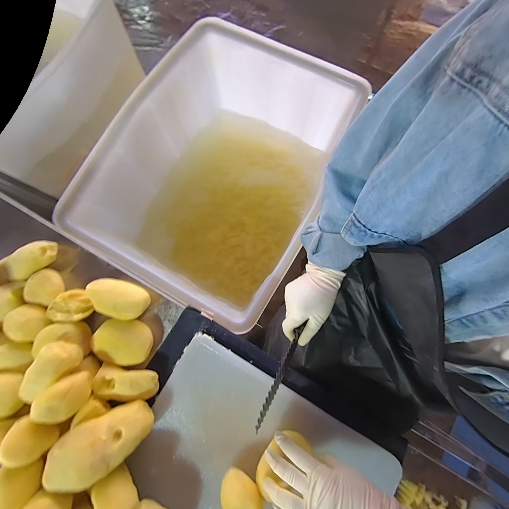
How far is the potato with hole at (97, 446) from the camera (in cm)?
33.2
